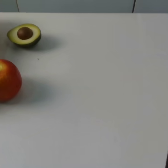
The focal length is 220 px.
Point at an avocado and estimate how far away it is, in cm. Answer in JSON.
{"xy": [24, 35], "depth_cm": 53.4}
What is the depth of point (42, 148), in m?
0.40
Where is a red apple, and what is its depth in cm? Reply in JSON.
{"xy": [0, 80], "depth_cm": 41.3}
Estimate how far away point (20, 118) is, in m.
0.44
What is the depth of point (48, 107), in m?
0.45
